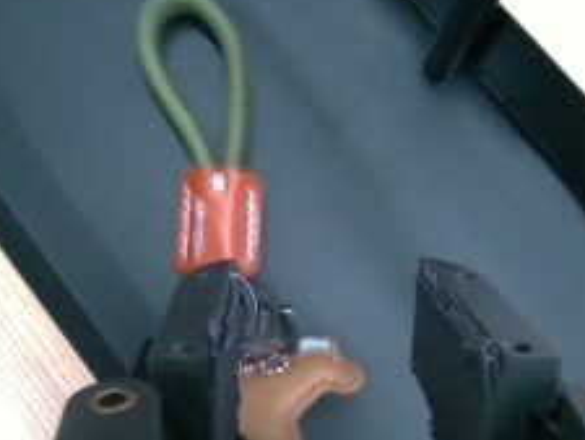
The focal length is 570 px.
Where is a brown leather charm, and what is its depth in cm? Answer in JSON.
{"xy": [282, 394], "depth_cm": 16.6}
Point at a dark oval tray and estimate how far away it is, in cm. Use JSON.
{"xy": [474, 170], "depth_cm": 18.5}
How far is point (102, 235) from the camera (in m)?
0.183
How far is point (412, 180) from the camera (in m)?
0.185
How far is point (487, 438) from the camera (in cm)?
7.4
